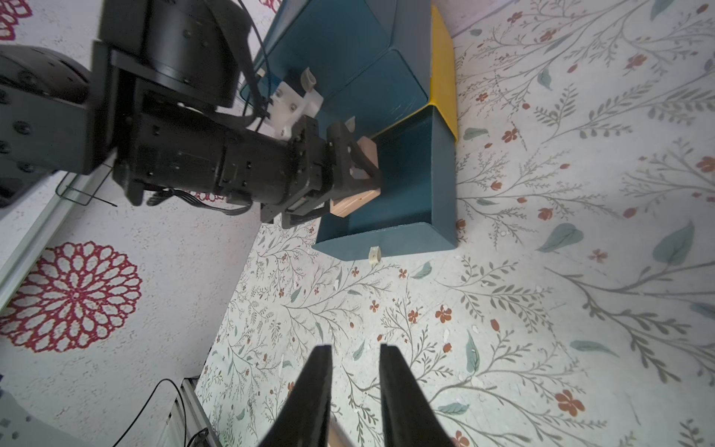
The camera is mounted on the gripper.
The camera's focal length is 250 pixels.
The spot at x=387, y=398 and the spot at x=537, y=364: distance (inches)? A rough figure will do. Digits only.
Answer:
7
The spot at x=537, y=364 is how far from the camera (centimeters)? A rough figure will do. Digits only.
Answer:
20
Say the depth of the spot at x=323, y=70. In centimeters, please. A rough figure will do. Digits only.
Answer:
26
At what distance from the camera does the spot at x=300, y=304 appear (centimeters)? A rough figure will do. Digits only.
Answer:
43
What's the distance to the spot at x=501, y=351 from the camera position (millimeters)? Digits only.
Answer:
214
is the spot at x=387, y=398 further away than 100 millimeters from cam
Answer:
No.
